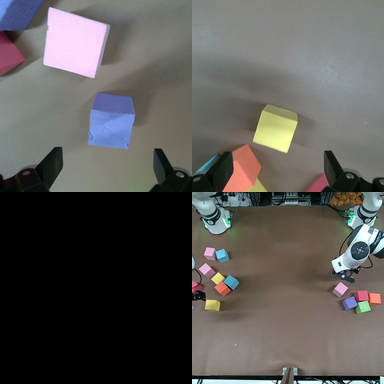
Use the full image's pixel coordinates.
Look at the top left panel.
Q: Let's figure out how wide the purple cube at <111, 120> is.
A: Around 6.0 centimeters
